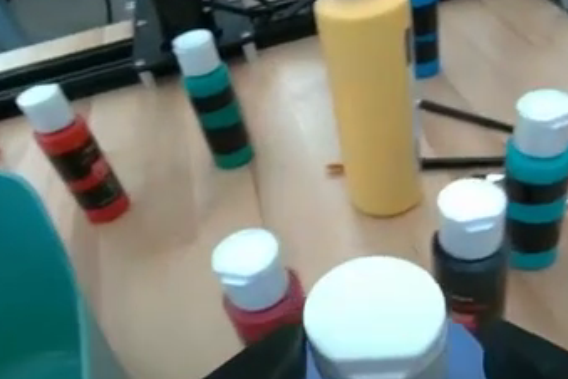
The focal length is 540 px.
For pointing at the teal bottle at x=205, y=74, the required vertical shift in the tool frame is up.
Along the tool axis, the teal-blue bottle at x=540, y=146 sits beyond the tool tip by 0.163m.
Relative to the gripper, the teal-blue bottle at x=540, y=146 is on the right.
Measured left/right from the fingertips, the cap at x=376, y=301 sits 0.005m to the left.
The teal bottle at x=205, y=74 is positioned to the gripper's left.
